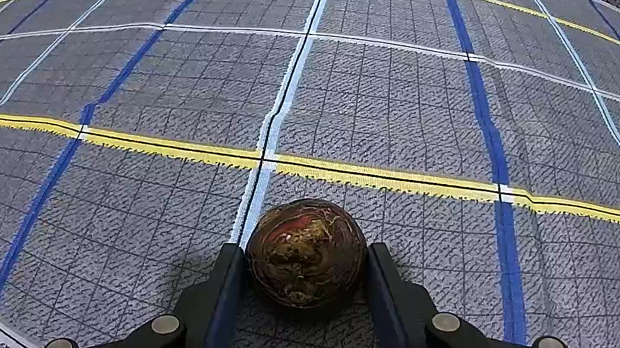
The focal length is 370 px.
Operator: What would you say the width of the dark wrinkled round fruit is? (in inches)
Robot: 1.4
